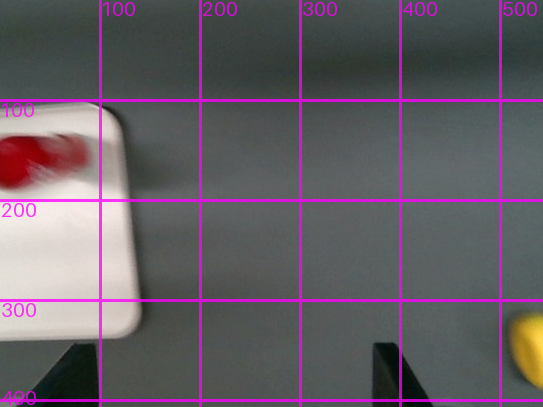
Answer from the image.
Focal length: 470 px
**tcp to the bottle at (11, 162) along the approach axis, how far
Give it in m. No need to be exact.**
0.23 metres

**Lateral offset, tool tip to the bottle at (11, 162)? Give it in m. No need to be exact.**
left 0.19 metres

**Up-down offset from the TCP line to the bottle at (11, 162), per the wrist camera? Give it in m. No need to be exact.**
up 0.05 metres

